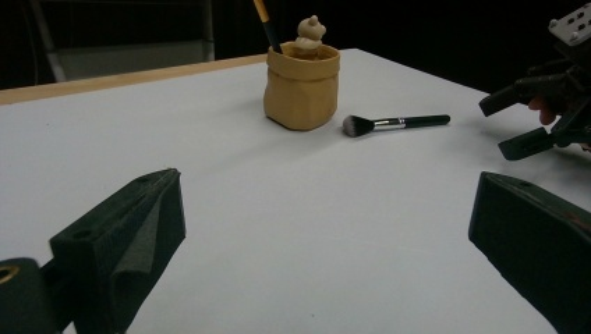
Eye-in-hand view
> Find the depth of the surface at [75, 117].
12.0 inches
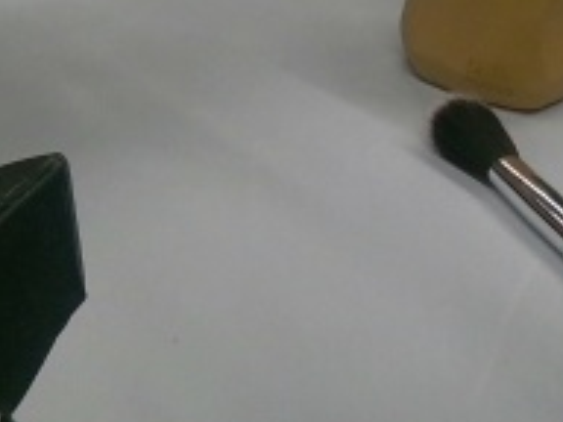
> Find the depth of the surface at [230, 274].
7.7 inches
